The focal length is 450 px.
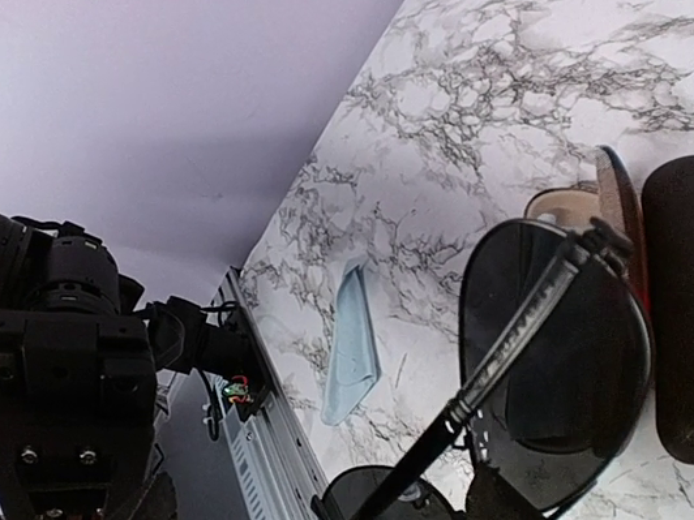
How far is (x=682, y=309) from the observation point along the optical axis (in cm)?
16.8

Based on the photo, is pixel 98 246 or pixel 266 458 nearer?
pixel 98 246

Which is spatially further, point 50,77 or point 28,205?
point 28,205

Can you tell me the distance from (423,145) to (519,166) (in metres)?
0.14

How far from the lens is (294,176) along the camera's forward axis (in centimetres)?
74.5

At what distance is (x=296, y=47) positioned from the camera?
0.67 meters

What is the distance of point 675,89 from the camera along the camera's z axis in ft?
0.79

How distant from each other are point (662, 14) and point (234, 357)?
589 mm

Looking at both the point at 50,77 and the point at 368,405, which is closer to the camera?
the point at 368,405

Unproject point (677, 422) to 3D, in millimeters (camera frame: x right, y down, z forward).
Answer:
(148, 70, 153)

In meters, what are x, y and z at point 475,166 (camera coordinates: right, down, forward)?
(0.113, -0.082, 0.380)

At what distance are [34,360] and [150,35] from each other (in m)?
0.61

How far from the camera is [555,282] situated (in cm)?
7.1

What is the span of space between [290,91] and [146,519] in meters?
0.70

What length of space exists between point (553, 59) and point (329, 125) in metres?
0.39

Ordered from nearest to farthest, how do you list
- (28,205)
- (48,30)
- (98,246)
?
(98,246) → (48,30) → (28,205)

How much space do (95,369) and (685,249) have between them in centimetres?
25.7

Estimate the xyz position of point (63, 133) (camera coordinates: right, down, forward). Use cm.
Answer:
(-42.7, -19.6, 57.1)

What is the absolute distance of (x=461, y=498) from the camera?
0.853ft

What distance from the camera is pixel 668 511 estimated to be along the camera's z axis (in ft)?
0.53

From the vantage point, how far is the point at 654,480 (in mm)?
174

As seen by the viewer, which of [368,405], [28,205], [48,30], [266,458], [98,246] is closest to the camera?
[98,246]

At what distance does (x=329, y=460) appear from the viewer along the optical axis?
1.231ft
